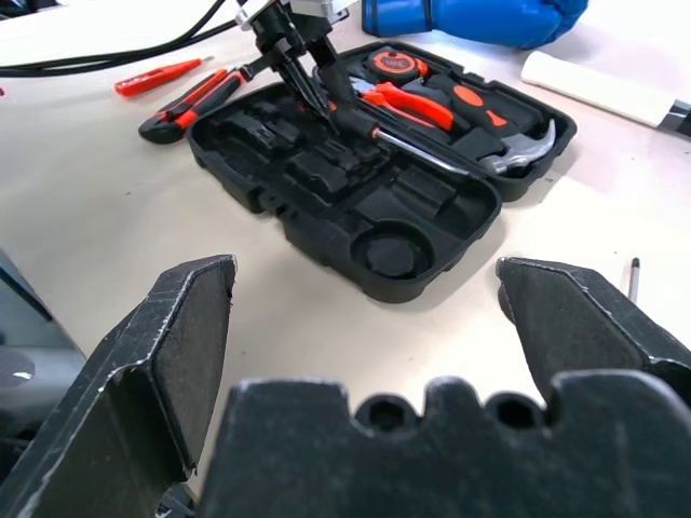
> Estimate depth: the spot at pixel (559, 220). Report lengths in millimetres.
314 millimetres
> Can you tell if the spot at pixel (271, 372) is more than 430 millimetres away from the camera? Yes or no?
No
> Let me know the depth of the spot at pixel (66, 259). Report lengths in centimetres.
28.1 centimetres
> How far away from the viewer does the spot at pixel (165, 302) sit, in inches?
2.7 inches
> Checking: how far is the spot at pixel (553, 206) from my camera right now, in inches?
12.7 inches
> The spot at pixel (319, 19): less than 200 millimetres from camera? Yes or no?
No
